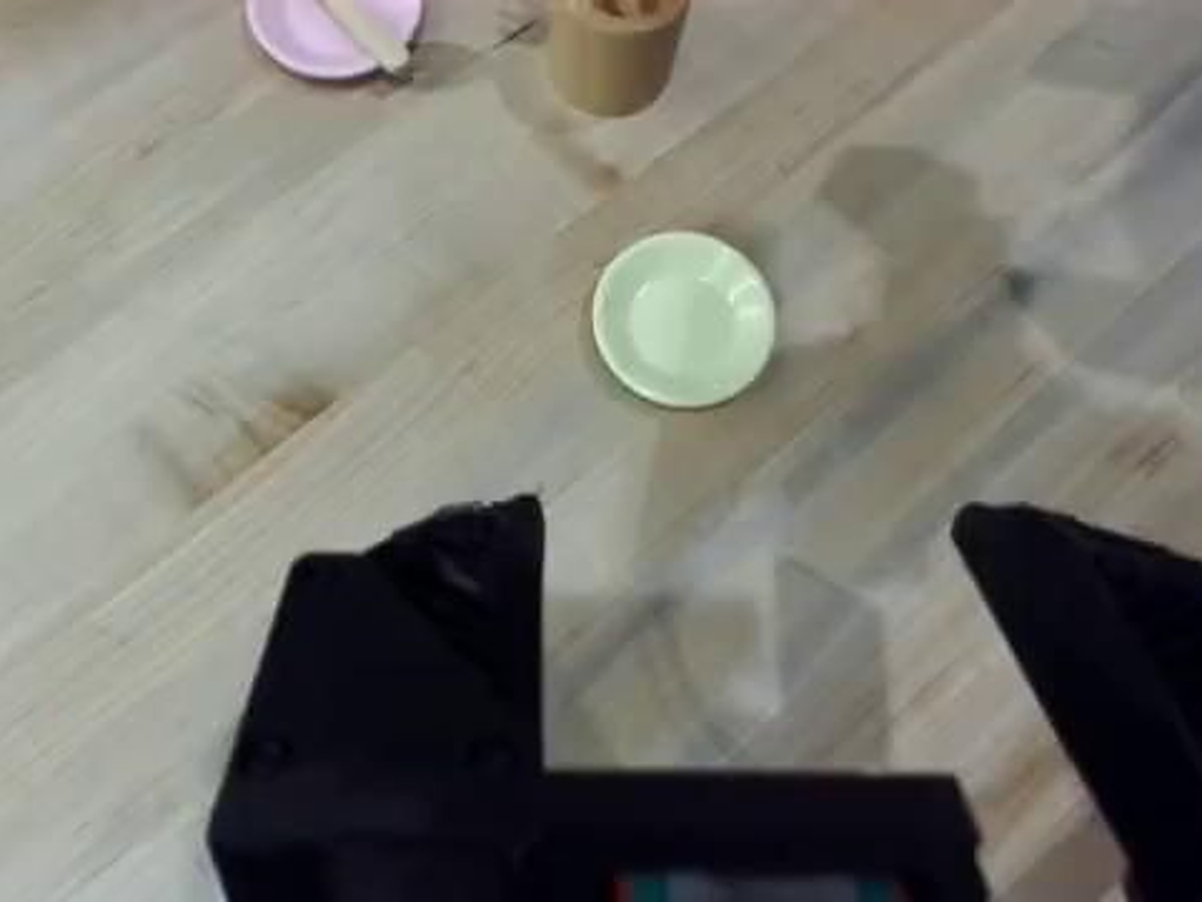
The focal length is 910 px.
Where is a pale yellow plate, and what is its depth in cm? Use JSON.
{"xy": [684, 304], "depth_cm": 40.0}
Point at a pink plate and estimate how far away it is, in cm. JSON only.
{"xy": [299, 36], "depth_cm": 41.9}
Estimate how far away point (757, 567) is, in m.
0.381
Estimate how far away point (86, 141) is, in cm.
40.8
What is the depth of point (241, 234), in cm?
40.2
